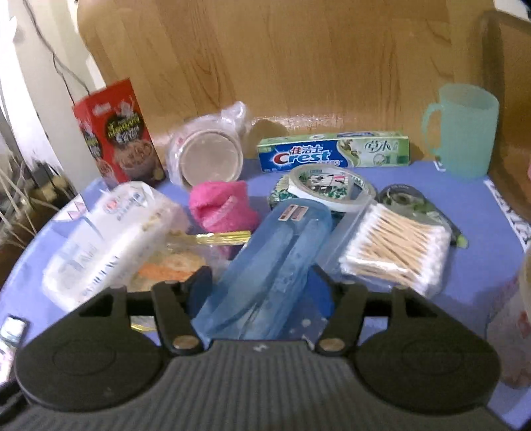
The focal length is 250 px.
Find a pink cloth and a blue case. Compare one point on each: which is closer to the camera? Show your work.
Pink cloth: pixel (222, 207), depth ~ 19.5 cm
Blue case: pixel (265, 262), depth ~ 16.1 cm
Comparison: 16.1 < 19.5
Answer: blue case
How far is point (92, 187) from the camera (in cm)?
42.3
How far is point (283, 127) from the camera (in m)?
0.375
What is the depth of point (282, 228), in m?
0.181
